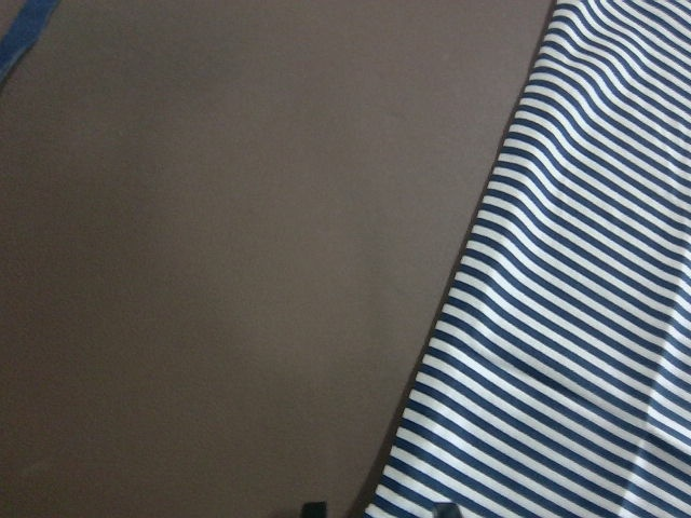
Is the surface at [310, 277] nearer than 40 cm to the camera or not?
yes

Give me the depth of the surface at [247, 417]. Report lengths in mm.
160 mm, roughly.

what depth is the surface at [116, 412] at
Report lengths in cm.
I'd say 15 cm.

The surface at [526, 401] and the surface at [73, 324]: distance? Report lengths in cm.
15 cm or so.

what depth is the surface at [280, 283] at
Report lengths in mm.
Estimated at 170 mm.

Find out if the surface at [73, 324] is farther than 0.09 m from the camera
yes

